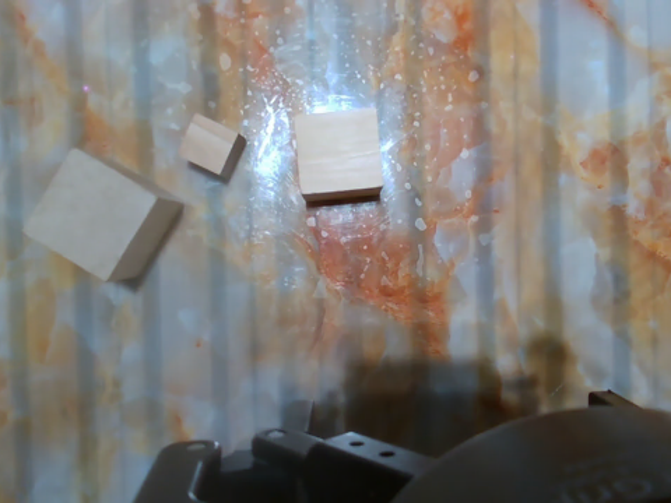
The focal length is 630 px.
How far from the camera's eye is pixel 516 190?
1.399ft

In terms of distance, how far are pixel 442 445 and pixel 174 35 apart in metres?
0.330

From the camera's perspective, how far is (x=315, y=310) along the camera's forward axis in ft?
1.410

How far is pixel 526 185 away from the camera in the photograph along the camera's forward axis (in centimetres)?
42.6

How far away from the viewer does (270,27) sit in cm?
42.6

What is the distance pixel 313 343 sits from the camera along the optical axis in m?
0.430

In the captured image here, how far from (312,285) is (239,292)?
0.163 feet

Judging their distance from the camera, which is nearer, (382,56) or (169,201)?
(169,201)

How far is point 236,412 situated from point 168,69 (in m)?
0.237

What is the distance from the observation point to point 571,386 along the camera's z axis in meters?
0.429

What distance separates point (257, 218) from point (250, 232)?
11 mm

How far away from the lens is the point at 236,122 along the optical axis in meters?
0.428

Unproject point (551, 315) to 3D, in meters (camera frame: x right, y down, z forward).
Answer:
(0.146, 0.043, 0.428)

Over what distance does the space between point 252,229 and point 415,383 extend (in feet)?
0.501

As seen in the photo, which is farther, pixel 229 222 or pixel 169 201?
pixel 229 222

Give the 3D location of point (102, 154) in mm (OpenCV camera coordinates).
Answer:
(-157, -66, 429)

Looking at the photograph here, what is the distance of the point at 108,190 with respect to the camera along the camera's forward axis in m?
0.368

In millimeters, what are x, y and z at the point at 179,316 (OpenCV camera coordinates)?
(-106, 44, 431)

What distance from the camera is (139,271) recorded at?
1.385 feet

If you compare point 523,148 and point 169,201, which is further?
point 523,148

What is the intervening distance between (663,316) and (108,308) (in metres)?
0.376
